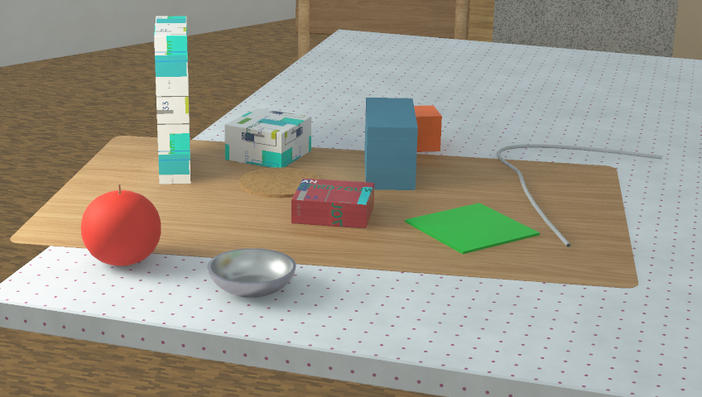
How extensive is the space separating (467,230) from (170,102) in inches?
14.76

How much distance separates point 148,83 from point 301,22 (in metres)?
1.743

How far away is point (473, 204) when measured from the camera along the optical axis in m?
1.432

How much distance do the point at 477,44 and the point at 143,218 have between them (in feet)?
3.533

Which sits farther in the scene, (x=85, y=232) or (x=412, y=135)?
(x=412, y=135)

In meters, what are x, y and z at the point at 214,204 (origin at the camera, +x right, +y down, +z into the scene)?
(-0.154, 0.007, 1.423)

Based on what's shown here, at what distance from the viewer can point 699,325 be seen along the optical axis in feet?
3.804

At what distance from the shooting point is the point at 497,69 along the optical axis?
2.021m

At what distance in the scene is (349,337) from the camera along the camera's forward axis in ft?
3.679

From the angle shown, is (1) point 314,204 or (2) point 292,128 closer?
(1) point 314,204

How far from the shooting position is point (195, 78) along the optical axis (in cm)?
475.1

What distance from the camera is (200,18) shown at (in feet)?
17.746

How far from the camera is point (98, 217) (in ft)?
4.005

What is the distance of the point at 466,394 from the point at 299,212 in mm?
364

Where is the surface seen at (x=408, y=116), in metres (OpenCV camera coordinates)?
(0.068, -0.098, 1.497)

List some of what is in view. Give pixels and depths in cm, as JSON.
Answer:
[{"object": "coaster", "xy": [274, 181], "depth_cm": 148.8}]

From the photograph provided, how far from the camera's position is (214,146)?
161.8 cm

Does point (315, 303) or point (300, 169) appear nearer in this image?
point (315, 303)
